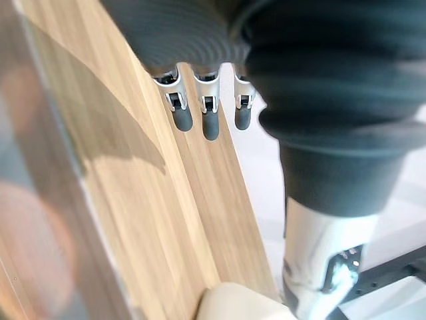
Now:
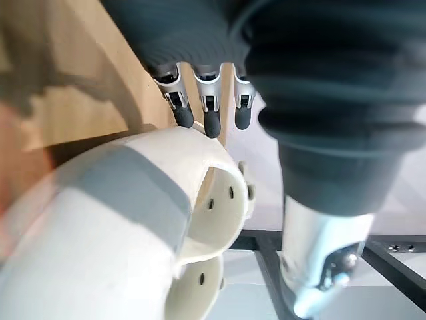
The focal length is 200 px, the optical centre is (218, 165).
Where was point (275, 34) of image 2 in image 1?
on the gripper
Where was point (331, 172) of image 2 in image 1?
on the gripper
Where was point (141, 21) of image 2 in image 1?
on the gripper
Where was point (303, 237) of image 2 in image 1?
moved
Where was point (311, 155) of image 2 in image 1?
on the gripper
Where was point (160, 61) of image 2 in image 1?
on the gripper
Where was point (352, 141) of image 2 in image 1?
on the gripper
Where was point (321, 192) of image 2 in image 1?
on the gripper
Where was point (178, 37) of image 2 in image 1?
on the gripper
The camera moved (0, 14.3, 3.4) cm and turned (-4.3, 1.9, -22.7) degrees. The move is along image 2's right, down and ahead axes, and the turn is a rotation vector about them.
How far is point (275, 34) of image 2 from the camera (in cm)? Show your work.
In image 1: it moves with the camera, so can't triangulate
Depth by eye ≈ 4.3 cm
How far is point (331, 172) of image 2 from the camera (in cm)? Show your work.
In image 1: it moves with the camera, so can't triangulate
Depth by eye ≈ 6.1 cm
